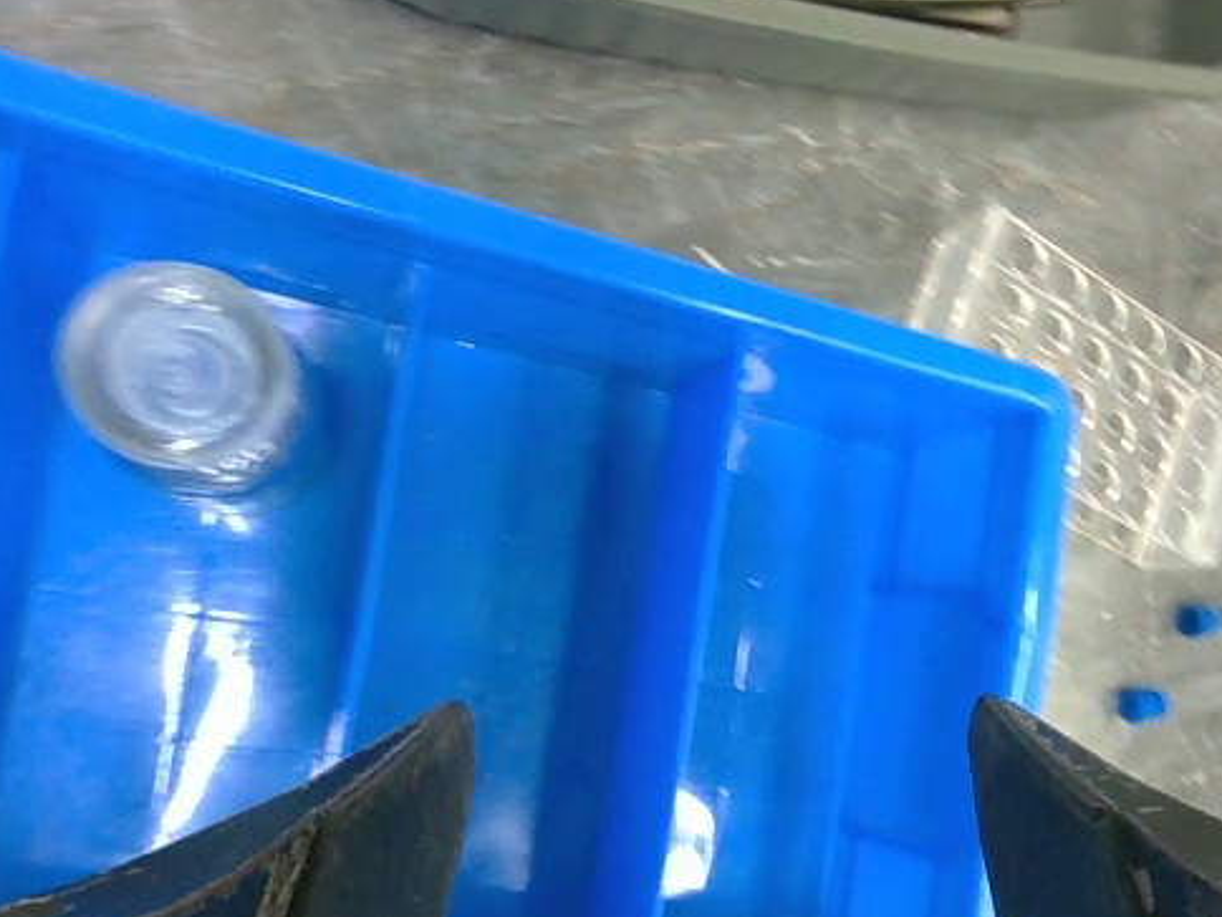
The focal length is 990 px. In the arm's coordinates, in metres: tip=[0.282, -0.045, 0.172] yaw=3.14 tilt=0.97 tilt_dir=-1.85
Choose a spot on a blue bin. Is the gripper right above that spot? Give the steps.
Blue bin: at (713, 529)
Going straight down, the gripper lands at: (533, 677)
Gap right in the picture ≈ 0.037 m
Gap up in the picture ≈ 0.040 m
Picture right, in the arm's axes = (cos(yaw), sin(yaw)) = (cos(3.14), sin(3.14)) = (-1.000, 0.002)
Picture up, in the arm's axes = (-sin(yaw), cos(yaw)) = (-0.002, -1.000)
Move = gap right × picture right + gap up × picture up = 0.037 × (-1.000, 0.002) + 0.040 × (-0.002, -1.000) = (-0.037, -0.040) m
New position = tip + move = (0.282, -0.045) + (-0.037, -0.040) = (0.245, -0.085) m
Length of the move = √((-0.037)² + (-0.040)²) = 0.054 m
Lined up (within 0.02 m)? 0.054 ≥ 0.02, so no
